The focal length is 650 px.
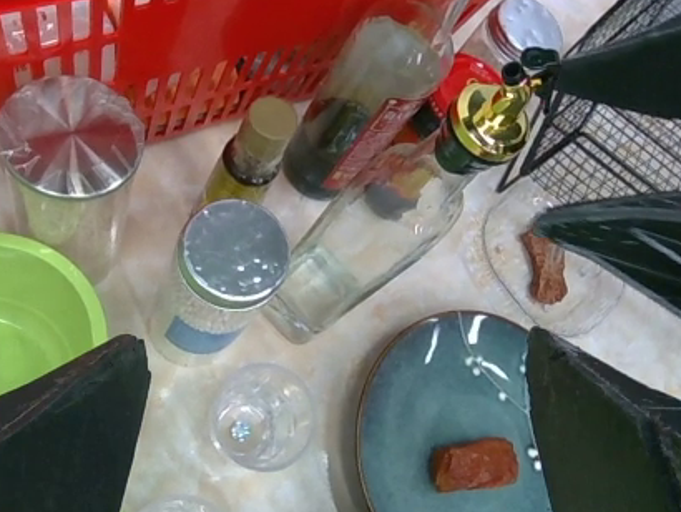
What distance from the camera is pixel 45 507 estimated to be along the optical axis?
9.7cm

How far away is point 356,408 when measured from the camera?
48.0cm

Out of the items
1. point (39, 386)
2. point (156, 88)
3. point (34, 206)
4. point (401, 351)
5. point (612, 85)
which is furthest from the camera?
point (401, 351)

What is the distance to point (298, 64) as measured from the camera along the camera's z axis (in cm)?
47.5

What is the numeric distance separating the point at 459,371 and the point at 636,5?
14.62 inches

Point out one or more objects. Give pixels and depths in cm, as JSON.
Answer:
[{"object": "metal lid", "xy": [68, 135], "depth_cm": 31.2}]

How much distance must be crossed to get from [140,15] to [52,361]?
0.732 feet

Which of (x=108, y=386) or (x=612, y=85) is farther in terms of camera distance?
(x=612, y=85)

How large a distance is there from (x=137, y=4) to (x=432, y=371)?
329mm

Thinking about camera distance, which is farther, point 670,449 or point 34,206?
point 34,206

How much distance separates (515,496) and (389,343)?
0.15m

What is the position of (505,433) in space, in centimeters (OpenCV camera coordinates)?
(13.0, 13.9, 50.9)

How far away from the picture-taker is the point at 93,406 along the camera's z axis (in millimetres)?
115

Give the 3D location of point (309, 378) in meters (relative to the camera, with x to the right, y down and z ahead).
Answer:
(-0.023, 0.090, 0.476)

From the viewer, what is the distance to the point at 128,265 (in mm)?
457

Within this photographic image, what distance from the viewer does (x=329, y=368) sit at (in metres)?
0.48

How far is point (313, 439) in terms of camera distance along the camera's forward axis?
0.46m

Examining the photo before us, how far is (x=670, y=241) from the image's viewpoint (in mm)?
235
